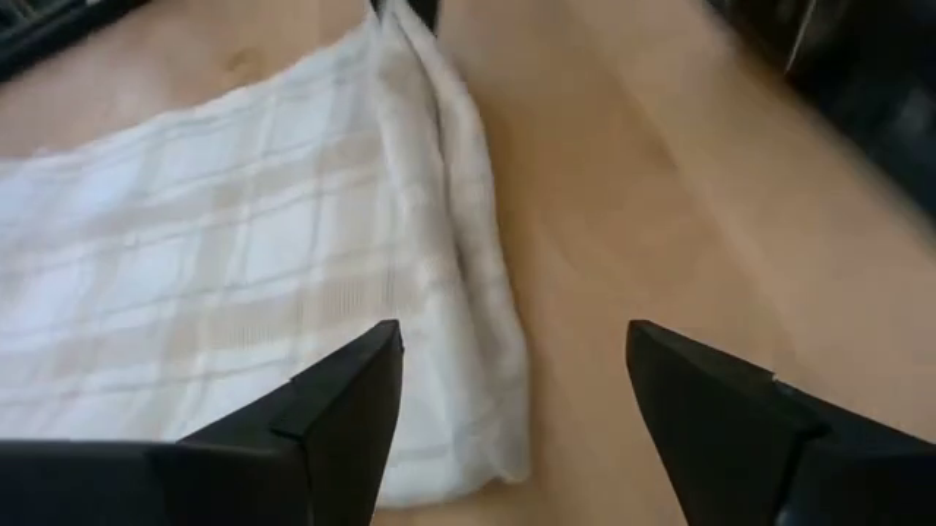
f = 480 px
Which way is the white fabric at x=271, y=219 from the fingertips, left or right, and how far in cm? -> Approximately 10.6 cm to the left.
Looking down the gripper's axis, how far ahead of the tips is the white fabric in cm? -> I'd say 12.3 cm.
